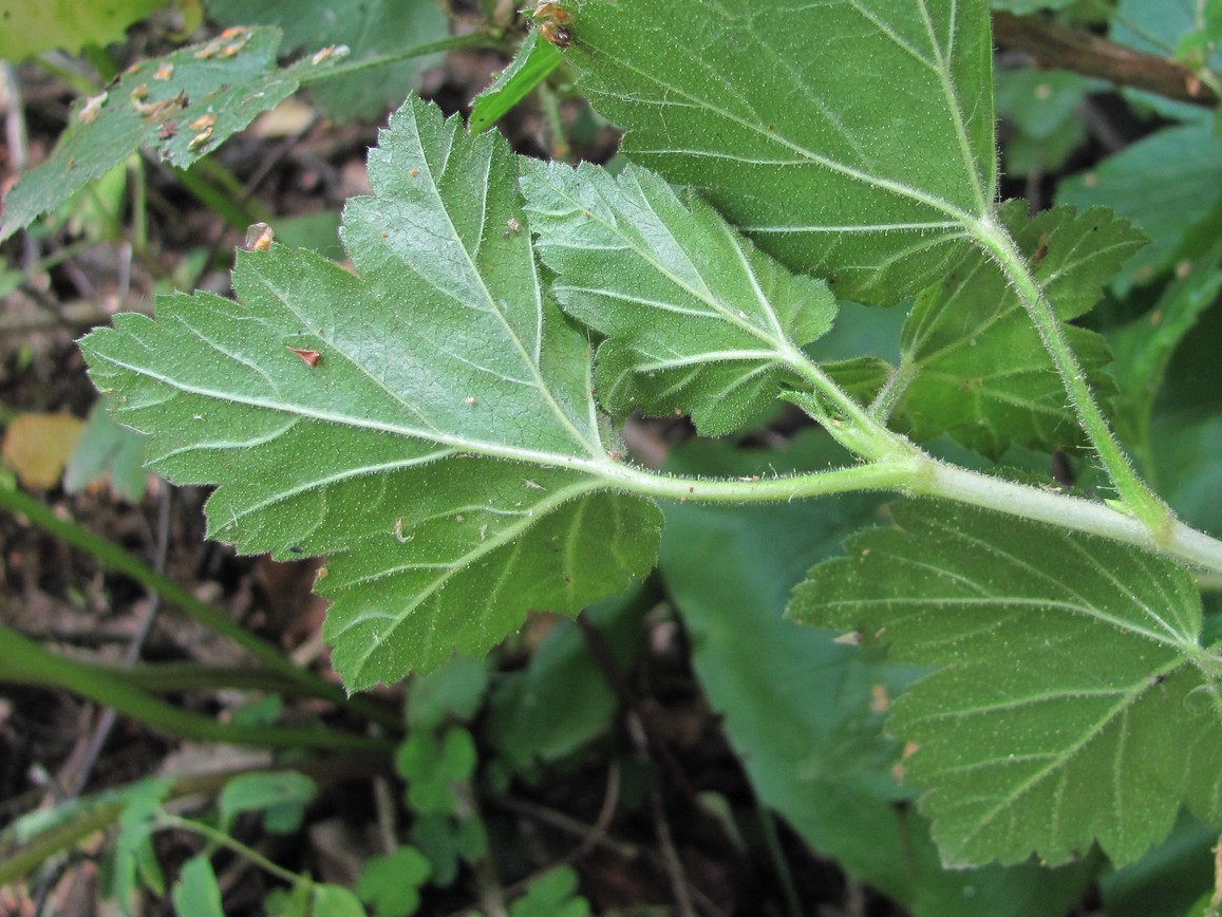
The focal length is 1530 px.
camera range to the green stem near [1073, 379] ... 13.7 centimetres
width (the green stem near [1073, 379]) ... 0.2 centimetres
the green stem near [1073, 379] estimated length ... 3.3 centimetres
